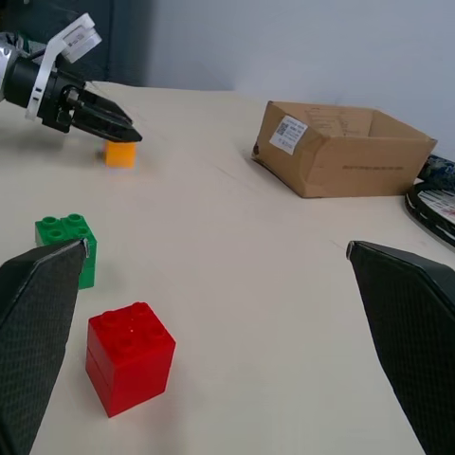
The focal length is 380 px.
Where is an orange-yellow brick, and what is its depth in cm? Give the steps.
Position in the image: (118, 152)
Edges: (105, 154), (135, 154)
Apparent size = 135 - 105 = 30 px
True size: about 3.2 cm
Depth = focal length * true size / apparent size = 380 * 3.2 / 30 = 40.5 cm
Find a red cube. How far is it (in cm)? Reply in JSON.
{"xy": [129, 343], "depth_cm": 17.0}
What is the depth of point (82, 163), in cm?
41.3
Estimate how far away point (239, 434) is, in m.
0.182
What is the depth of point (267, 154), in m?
0.496
